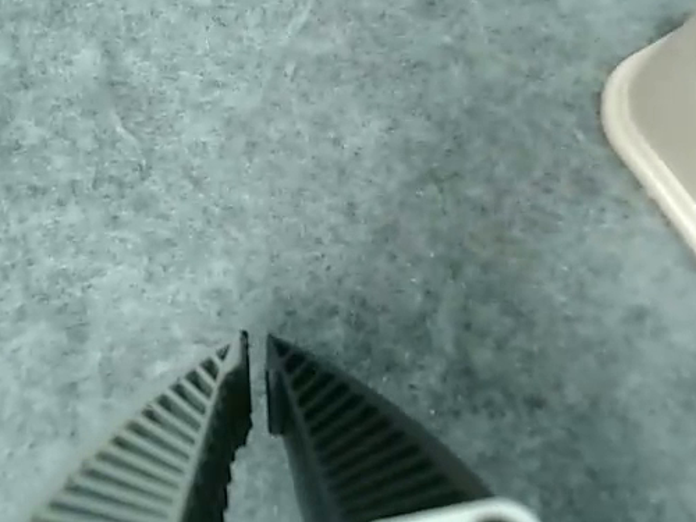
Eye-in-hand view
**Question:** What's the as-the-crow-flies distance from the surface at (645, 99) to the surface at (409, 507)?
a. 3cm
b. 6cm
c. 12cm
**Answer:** c

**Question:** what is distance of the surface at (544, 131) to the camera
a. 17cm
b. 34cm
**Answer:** a

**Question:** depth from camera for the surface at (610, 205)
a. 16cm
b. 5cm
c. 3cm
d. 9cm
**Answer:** a

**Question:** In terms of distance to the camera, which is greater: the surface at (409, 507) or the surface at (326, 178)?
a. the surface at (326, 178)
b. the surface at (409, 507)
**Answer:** a

